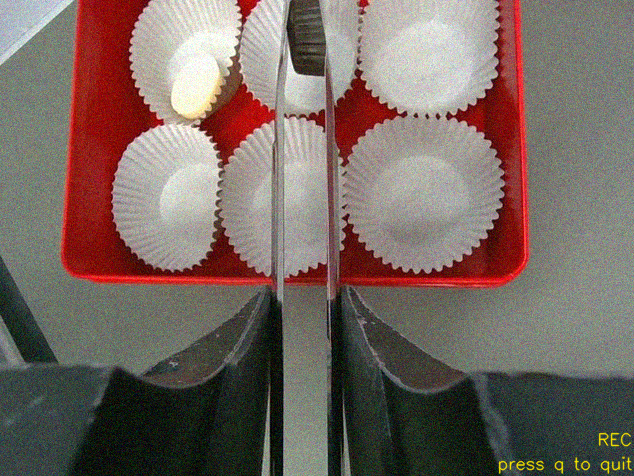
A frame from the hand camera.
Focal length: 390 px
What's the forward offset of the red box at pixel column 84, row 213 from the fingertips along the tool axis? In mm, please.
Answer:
About 50 millimetres, forward only.
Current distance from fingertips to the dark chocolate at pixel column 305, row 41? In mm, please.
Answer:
Approximately 98 millimetres.
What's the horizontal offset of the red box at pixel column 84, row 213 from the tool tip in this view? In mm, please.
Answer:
Maybe 109 millimetres left.
